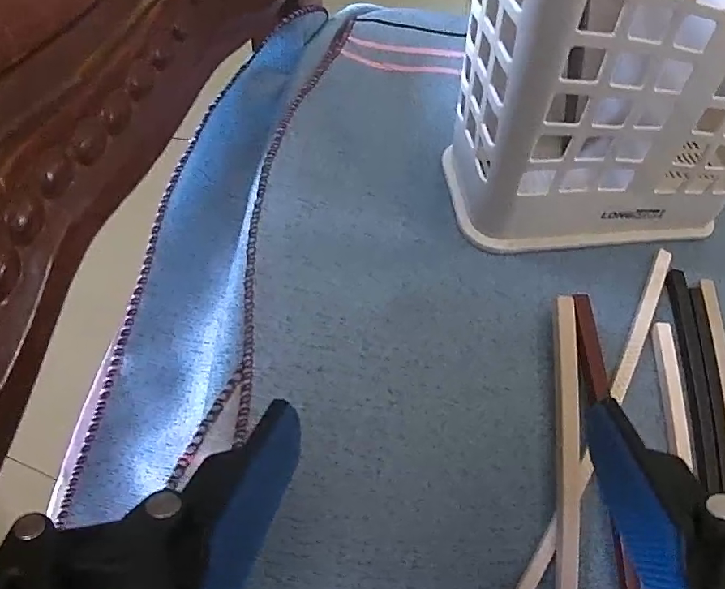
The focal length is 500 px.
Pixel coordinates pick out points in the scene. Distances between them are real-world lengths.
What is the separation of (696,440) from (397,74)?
0.217 metres

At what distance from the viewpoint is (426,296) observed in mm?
177

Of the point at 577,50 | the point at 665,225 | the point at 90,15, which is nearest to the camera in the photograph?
the point at 90,15

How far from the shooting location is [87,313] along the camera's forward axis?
0.675 m

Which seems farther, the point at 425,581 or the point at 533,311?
the point at 533,311

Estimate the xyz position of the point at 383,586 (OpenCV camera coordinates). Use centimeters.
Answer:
(0.3, 8.3, 12.4)

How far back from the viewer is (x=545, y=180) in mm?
162

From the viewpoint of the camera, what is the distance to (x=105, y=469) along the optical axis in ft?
0.446

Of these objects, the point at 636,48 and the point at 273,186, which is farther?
the point at 273,186

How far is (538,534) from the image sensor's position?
133 mm

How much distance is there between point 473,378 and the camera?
0.161m

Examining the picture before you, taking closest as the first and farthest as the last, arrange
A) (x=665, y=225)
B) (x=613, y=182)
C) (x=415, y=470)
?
(x=415, y=470) < (x=613, y=182) < (x=665, y=225)

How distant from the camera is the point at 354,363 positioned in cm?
16.0

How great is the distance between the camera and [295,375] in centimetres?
15.5

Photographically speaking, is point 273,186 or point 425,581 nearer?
point 425,581

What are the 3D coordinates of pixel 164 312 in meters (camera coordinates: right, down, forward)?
(-0.069, 0.006, 0.163)

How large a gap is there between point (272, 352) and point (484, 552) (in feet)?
0.294

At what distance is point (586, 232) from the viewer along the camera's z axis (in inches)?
7.51

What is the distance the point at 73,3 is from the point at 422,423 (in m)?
0.154

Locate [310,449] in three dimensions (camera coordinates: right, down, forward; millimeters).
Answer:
(-17, 46, 145)

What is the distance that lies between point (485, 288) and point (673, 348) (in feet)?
0.255

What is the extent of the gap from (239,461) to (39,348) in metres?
0.055

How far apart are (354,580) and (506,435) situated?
0.066 metres
